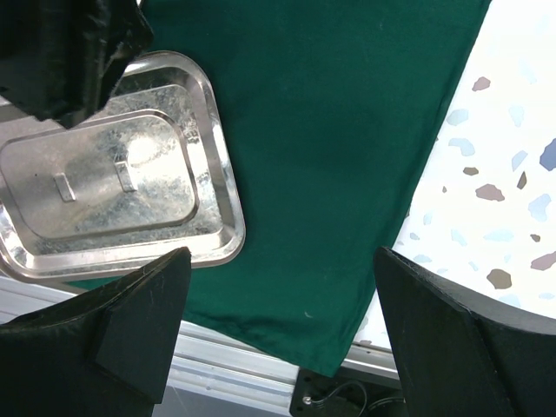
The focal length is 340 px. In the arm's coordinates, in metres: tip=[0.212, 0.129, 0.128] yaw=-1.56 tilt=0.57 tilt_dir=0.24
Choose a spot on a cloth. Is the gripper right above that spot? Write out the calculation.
Cloth: pixel (334, 90)
Going straight down, the gripper lands at: (306, 188)
Gap right in the image ≈ 0.018 m
Gap up in the image ≈ 0.071 m
Image right, in the arm's axes = (cos(yaw), sin(yaw)) = (cos(-1.56), sin(-1.56)) = (0.011, -1.000)
Image up, in the arm's axes = (-sin(yaw), cos(yaw)) = (1.000, 0.011)
Move = gap right · image right + gap up · image up = 0.018 · (0.011, -1.000) + 0.071 · (1.000, 0.011) = (0.071, -0.017) m
Goal = tip + move = (0.212, 0.129) + (0.071, -0.017) = (0.283, 0.112) m
Length of the move = √(0.071² + (-0.017)²) = 0.073 m
Lined up (within 0.02 m)? 0.073 ≥ 0.02, so no
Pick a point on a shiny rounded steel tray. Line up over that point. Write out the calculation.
Shiny rounded steel tray: pixel (101, 195)
Going straight down, the gripper lands at: (306, 188)
Gap right in the image ≈ -0.172 m
Gap up in the image ≈ -0.010 m
Image right, in the arm's axes = (cos(yaw), sin(yaw)) = (cos(-1.56), sin(-1.56)) = (0.011, -1.000)
Image up, in the arm's axes = (-sin(yaw), cos(yaw)) = (1.000, 0.011)
Move = gap right · image right + gap up · image up = -0.172 · (0.011, -1.000) + (-0.010) · (1.000, 0.011) = (-0.012, 0.172) m
Goal = tip + move = (0.212, 0.129) + (-0.012, 0.172) = (0.200, 0.301) m
Length of the move = √((-0.012)² + 0.172²) = 0.172 m
Lined up to begin with (within 0.02 m)? 0.172 ≥ 0.02, so no
